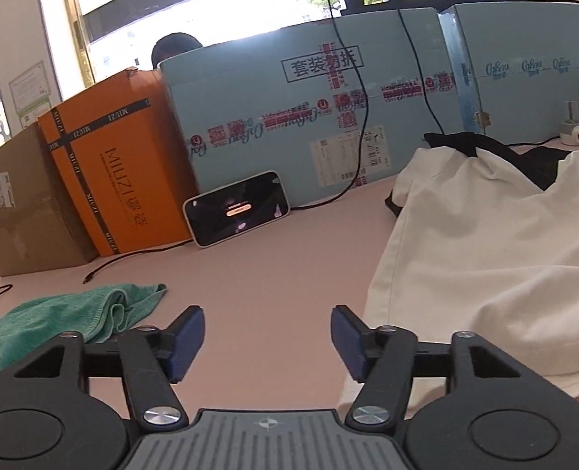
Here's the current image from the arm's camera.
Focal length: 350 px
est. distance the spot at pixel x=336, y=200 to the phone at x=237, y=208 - 15.0 cm
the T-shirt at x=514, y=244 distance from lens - 27.2 cm
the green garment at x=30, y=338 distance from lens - 26.1 cm
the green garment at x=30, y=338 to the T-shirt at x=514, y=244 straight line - 45.6 cm
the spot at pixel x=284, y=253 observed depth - 41.6 cm
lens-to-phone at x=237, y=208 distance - 51.0 cm
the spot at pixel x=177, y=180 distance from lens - 53.4 cm
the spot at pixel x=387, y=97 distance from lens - 53.1 cm
